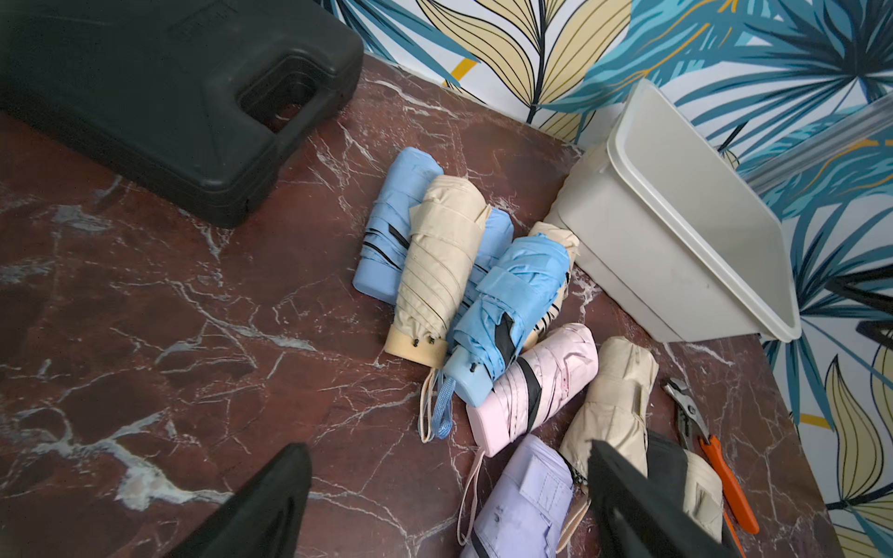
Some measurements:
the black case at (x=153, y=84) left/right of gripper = left
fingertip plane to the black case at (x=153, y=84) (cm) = 19.2
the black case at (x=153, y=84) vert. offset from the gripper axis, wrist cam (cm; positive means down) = -10.2
